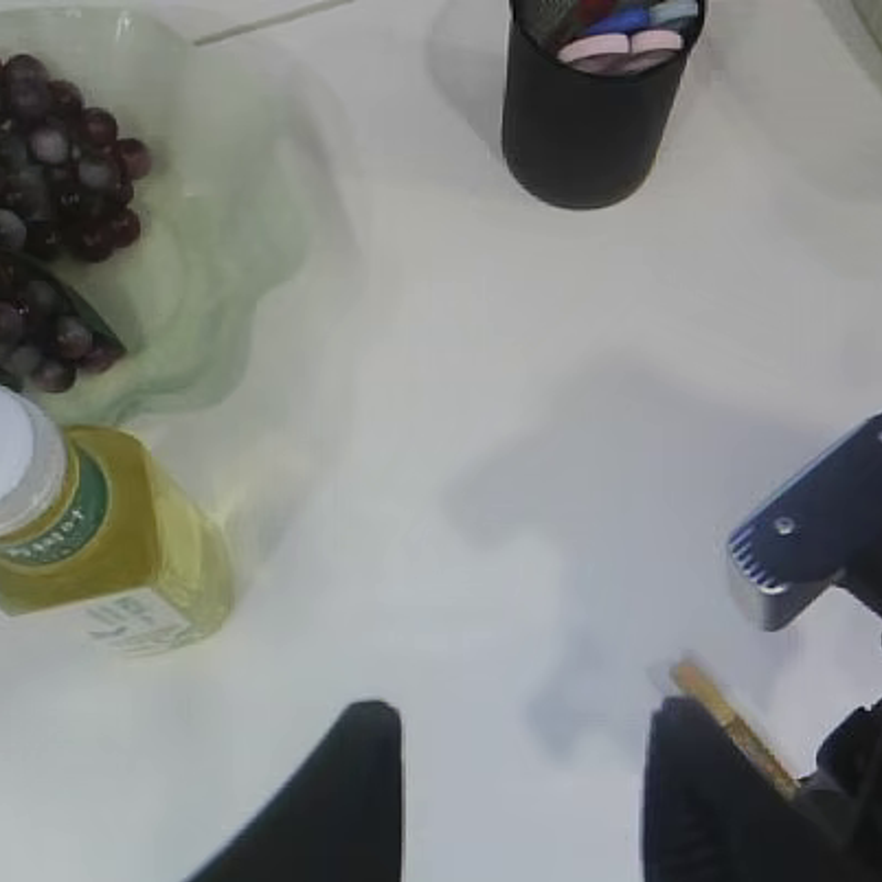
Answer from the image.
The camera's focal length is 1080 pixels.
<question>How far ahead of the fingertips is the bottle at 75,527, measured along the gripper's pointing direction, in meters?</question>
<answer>0.198 m</answer>
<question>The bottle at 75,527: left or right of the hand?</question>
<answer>left</answer>
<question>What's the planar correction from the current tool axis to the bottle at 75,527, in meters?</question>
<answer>left: 0.132 m, then down: 0.055 m</answer>
